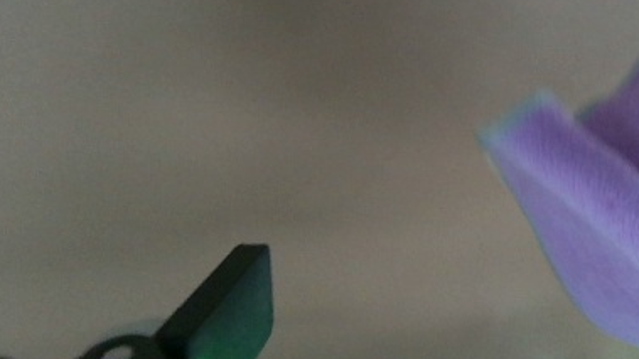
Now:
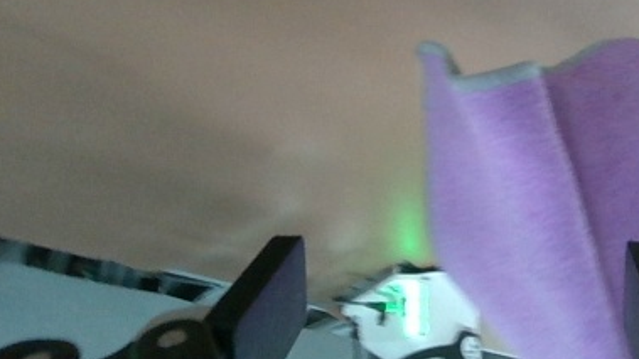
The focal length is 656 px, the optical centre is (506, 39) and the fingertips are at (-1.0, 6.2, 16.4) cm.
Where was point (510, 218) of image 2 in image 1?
[611, 232]
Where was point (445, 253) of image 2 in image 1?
[587, 298]
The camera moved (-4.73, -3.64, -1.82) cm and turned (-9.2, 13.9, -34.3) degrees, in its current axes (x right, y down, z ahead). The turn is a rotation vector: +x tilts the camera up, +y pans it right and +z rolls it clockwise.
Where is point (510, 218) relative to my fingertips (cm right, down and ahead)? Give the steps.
Same point in image 1: (611, 232)
Lens distortion: small
With the camera's turn undone = (611, 232) rotated by (9.2, -13.9, 34.3) degrees = (365, 107)
Disparity in x = 365 − 510 = -145 px
Pixels from centre = 365 − 506 = -141 px
Depth = (focal length × move right − pixels from centre × move ahead) / disparity = (656 × (-4.73) − (-141) × (-1.82)) / (-145) = (-3102.88 − 256.62) / (-145) = -3359.5 / (-145) = 23.2 cm
Right of the camera = (x − centre x) × depth / focal length = (510 − 506) × 23.2 / 656 = 0.1 cm
Down from the camera = (y − centre y) × depth / focal length = (218 − 39) × 23.2 / 656 = 6.3 cm
From the fingertips = (right, down, depth) − fingertips = (0.1, 6.3, 23.2) − (-1.0, 6.2, 16.4) = (1.1, 0.1, 6.8) cm
Between the fingers? no
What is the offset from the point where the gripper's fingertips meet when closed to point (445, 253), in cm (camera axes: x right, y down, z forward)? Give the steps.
Same point in image 1: (587, 298)
Lens distortion: small
With the camera's turn undone = (587, 298) rotated by (9.2, -13.9, 34.3) degrees = (309, 147)
Disparity in x = 309 − 445 = -136 px
Pixels from centre = 309 − 506 = -197 px
Depth = (focal length × move right − pixels from centre × move ahead) / disparity = (656 × (-4.73) − (-197) × (-1.82)) / (-136) = (-3102.88 − 358.54) / (-136) = -3461.42 / (-136) = 25.5 cm
Right of the camera = (x − centre x) × depth / focal length = (445 − 506) × 25.5 / 656 = -2.4 cm
Down from the camera = (y − centre y) × depth / focal length = (253 − 39) × 25.5 / 656 = 8.3 cm
From the fingertips = (right, down, depth) − fingertips = (-2.4, 8.3, 25.5) − (-1.0, 6.2, 16.4) = (-1.4, 2.1, 9.1) cm
Between the fingers? no
